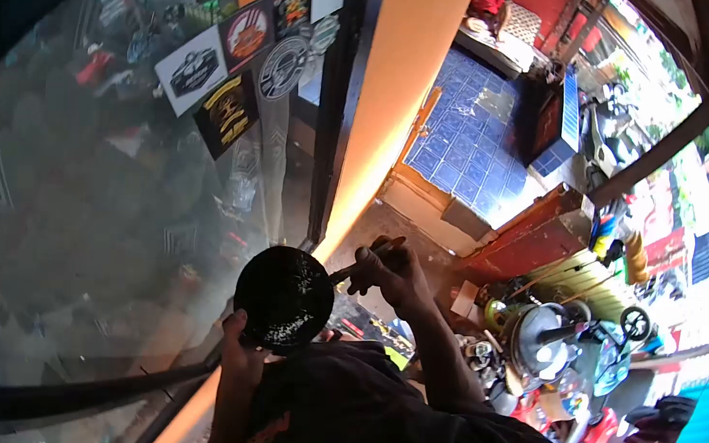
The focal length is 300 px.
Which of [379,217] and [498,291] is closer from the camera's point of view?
[498,291]

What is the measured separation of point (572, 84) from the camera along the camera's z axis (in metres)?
2.338

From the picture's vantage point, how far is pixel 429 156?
2.205 m

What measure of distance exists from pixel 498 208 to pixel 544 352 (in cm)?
127.9

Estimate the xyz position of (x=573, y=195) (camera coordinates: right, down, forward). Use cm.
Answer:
(100.6, -11.6, 107.7)

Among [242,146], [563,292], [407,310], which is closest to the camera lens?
[407,310]

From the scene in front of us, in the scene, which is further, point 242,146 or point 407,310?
point 242,146

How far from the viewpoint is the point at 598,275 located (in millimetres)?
1119

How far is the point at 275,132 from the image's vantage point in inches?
18.25

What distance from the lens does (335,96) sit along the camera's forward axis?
442 mm

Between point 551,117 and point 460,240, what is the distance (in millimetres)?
1821

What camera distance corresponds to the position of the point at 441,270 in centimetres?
195.2

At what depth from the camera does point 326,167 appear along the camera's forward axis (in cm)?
62.5

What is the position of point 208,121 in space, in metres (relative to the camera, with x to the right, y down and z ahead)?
(-0.133, -0.093, 0.238)

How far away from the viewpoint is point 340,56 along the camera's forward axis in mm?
370

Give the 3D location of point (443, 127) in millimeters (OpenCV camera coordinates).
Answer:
(760, -785, 2349)

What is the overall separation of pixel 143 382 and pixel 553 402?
1.941m

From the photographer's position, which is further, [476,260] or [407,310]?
[476,260]

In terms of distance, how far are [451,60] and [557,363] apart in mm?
3094

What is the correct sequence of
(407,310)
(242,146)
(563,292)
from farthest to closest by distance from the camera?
(563,292) → (242,146) → (407,310)

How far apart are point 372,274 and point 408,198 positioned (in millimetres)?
1504

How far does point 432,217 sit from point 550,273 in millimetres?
836

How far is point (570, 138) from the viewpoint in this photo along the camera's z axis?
6.459 feet
